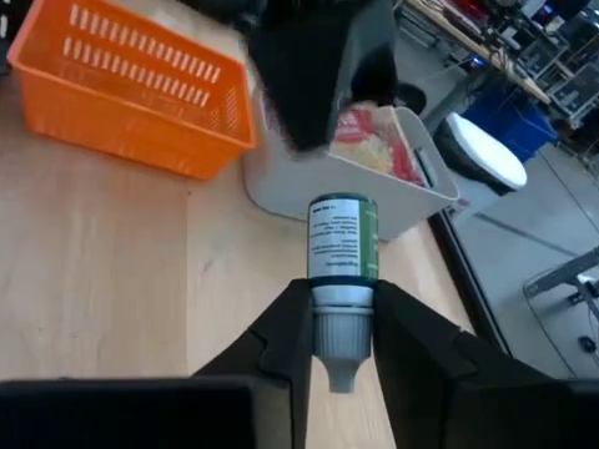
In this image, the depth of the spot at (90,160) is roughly 11 in.
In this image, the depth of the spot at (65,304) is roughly 8 in.
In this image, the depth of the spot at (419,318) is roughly 3 in.
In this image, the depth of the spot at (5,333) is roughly 7 in.
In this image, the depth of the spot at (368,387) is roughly 11 in.
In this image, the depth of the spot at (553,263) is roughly 117 in.
